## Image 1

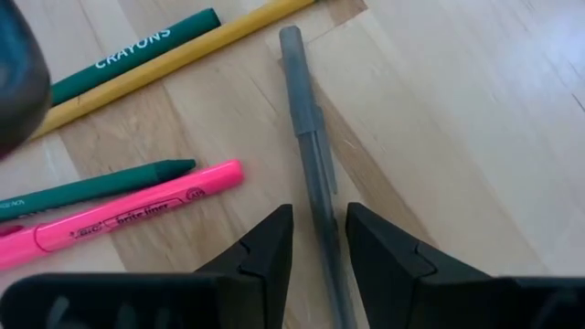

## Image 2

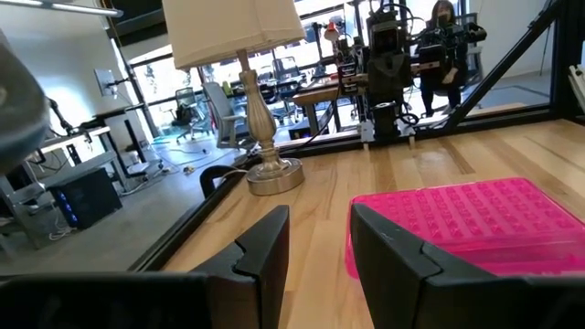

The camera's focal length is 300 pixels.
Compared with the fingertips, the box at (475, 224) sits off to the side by one hundred sixty-one millimetres to the right.
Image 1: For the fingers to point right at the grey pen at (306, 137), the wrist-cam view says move up.
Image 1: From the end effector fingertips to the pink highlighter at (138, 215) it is sixty-two millimetres.
